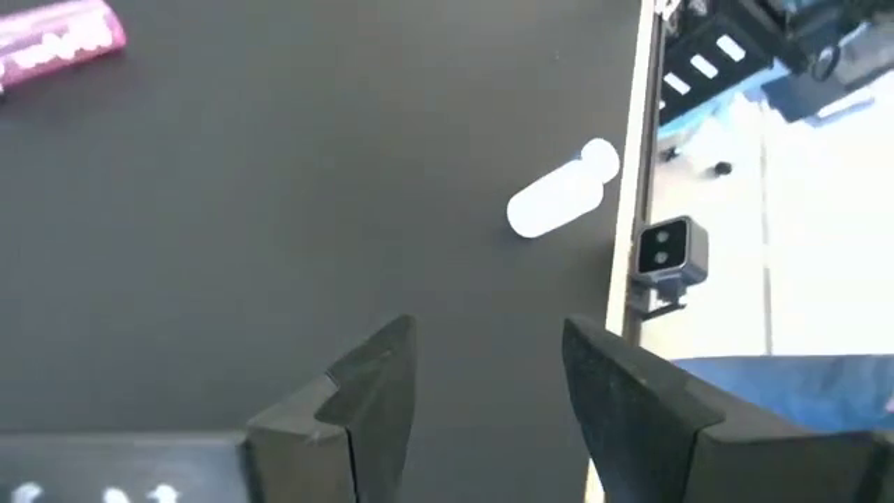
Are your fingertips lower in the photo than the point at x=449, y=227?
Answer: Yep
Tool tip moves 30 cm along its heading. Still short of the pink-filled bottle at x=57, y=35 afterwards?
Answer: Nope
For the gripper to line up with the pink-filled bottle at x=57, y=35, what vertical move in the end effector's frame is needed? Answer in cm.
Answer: Up 8.0 cm
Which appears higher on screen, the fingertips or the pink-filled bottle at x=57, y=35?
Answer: The pink-filled bottle at x=57, y=35
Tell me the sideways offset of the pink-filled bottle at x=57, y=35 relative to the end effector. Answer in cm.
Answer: Left 18.6 cm
